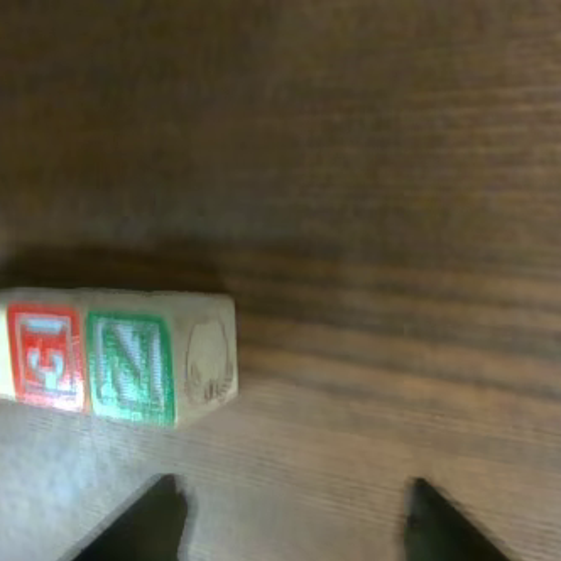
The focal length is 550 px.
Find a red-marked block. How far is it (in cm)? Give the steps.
Position in the image: (43, 326)
Edges: (42, 304), (50, 407)
Apparent size = √((50 − 42)² + (407 − 304)²) = 103 px
Actual size ≈ 3.0 cm
Distance from the camera = focal length × actual size ÷ apparent size = 550 × 3.0 ÷ 103 = 16.0 cm
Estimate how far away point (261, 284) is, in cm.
15.8
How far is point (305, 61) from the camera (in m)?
0.144
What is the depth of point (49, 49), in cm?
18.2
